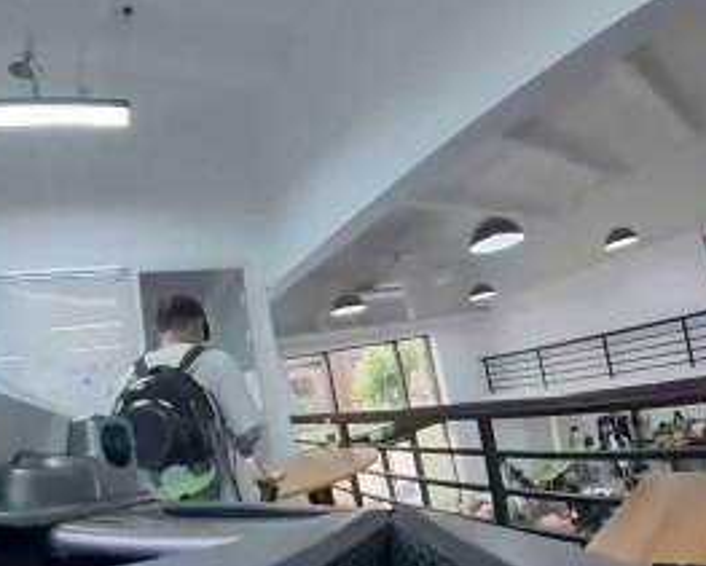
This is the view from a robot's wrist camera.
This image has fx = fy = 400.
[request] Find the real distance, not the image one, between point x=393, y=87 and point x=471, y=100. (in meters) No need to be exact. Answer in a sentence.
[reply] I'd say 0.6 m.
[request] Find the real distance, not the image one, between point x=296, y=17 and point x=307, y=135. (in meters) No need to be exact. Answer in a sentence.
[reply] I'd say 0.8 m.
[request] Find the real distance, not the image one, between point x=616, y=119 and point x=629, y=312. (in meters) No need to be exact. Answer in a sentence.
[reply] I'd say 3.2 m.
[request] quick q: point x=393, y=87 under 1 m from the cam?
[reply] No.
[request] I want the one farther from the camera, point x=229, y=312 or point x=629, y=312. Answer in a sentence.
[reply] Point x=629, y=312, it's more distant.
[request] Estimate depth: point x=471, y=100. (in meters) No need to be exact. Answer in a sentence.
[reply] It's roughly 1.6 m from the lens.
